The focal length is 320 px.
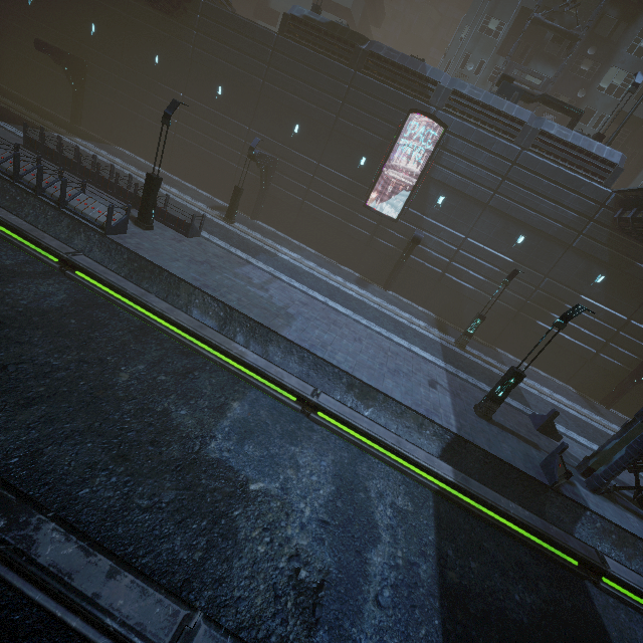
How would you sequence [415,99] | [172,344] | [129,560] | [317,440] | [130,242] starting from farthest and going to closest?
[415,99] → [130,242] → [172,344] → [317,440] → [129,560]

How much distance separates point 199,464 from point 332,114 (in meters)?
23.6

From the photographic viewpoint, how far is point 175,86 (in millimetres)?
24938

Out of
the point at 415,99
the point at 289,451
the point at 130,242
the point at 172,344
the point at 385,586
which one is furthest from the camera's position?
the point at 415,99

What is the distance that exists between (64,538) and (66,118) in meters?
36.8

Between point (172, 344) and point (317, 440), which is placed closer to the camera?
point (317, 440)

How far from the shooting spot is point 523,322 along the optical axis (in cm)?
2336

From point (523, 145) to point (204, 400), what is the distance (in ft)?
78.3

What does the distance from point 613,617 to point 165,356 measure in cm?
1507

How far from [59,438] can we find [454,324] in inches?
960

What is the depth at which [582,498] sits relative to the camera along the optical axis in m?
11.5

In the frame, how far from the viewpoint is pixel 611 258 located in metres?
20.8

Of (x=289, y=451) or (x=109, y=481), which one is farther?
(x=289, y=451)

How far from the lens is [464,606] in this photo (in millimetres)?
7480

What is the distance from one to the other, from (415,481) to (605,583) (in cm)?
629

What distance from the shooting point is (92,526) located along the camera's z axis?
5797 millimetres

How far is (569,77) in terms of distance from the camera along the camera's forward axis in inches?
1148

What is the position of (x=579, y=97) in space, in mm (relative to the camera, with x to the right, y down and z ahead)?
(23571, -20447, 29406)

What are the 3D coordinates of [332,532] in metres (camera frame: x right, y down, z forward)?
(0.25, 5.01, 7.62)

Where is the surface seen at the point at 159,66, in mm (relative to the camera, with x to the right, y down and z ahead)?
(-12507, -19631, 24781)

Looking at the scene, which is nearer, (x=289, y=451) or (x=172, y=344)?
(x=289, y=451)

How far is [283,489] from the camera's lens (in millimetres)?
8031

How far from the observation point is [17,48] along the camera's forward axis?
2722 cm
